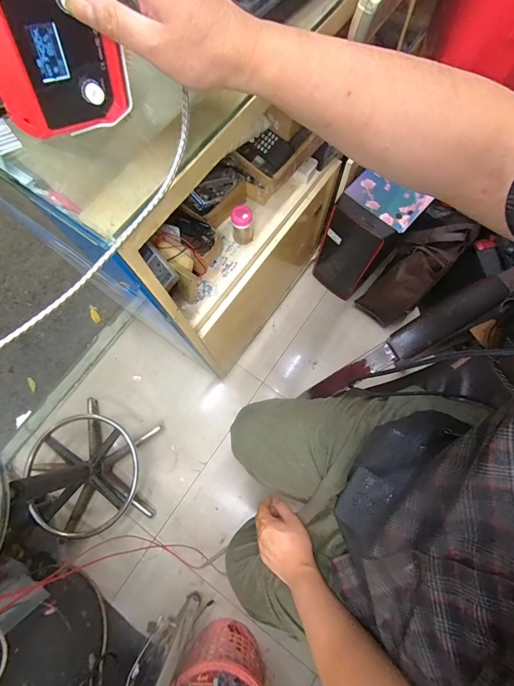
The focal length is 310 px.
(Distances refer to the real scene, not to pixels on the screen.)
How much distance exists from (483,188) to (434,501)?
0.308 m

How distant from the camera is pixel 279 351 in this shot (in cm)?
120.4

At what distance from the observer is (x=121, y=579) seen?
992 millimetres

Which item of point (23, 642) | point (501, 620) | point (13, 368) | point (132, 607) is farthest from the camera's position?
point (13, 368)

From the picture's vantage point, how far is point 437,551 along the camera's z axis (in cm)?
30.4

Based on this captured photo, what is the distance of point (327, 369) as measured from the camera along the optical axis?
1200mm

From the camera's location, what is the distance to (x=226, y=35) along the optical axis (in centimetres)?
24.8

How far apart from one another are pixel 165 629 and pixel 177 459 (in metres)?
0.459

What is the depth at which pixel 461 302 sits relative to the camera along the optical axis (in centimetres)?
49.2

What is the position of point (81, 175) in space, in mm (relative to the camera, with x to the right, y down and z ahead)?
(-269, -256, 481)

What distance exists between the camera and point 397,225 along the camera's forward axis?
0.847 metres

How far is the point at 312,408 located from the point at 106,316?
1.156 meters

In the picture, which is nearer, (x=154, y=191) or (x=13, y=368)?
(x=154, y=191)

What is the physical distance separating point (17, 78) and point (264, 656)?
4.479 ft

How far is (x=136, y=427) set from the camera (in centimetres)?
112.3

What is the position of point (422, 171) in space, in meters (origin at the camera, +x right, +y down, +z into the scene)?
(0.158, -0.164, 0.299)

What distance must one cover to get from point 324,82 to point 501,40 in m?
0.748

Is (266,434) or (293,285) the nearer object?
(266,434)

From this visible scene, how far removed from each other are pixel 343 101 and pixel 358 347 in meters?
1.035

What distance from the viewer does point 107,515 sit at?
1.054 meters

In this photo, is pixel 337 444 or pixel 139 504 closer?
pixel 337 444

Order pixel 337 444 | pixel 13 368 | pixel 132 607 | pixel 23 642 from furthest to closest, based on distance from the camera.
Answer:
pixel 13 368 → pixel 132 607 → pixel 23 642 → pixel 337 444

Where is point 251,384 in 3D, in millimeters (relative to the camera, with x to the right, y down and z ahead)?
(-19, 158, 1184)
